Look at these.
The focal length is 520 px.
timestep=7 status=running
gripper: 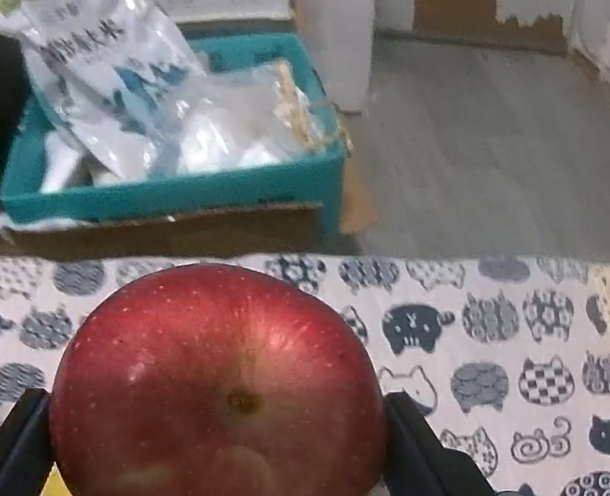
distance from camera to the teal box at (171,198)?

47.8 cm

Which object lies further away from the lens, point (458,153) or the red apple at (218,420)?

point (458,153)

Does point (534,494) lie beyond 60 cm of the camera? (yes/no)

no

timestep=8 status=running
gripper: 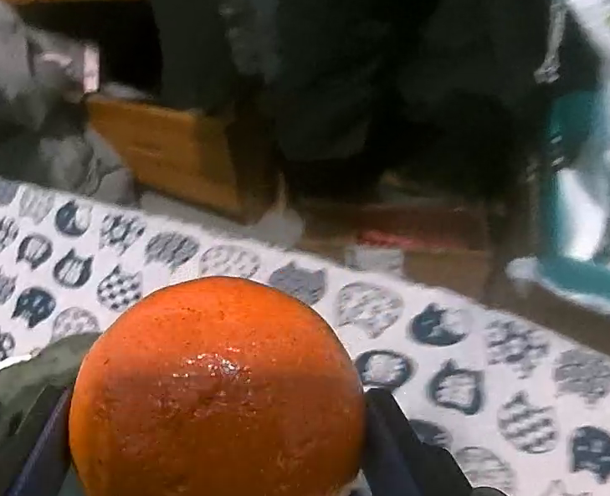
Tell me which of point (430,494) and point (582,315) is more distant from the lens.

point (582,315)

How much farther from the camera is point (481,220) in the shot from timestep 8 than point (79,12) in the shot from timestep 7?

19.3 cm

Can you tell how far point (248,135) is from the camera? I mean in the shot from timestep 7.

51.5 cm

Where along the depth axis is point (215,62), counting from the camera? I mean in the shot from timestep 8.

56.7 cm

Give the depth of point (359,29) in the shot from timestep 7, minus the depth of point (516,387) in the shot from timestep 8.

75.0 cm

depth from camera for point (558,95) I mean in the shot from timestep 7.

134.7 cm

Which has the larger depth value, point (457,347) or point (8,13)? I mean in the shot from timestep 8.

point (8,13)

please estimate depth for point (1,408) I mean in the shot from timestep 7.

28.7 cm

